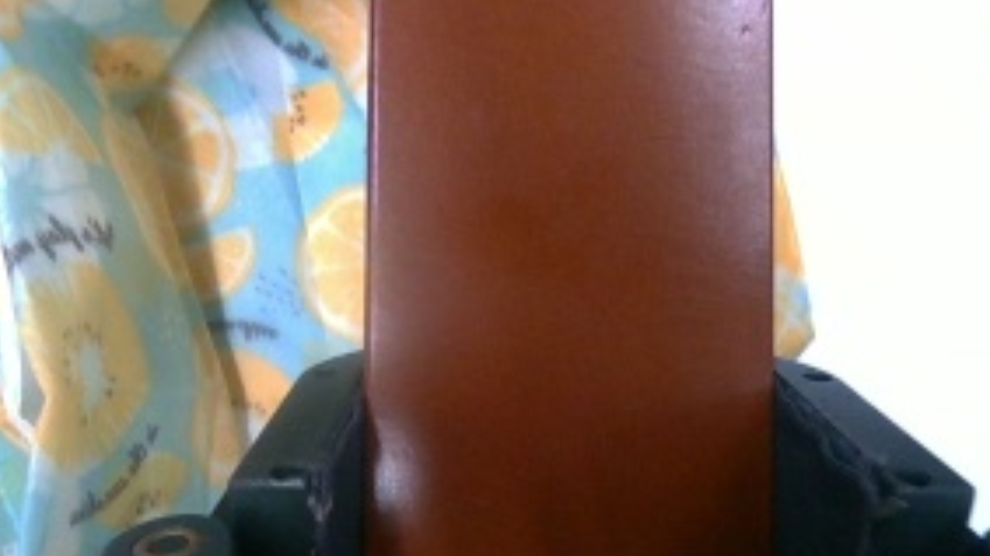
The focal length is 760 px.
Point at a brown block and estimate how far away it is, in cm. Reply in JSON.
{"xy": [571, 361], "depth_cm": 8.8}
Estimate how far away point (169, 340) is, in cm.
19.8
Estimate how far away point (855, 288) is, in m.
0.295
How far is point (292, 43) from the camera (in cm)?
23.8
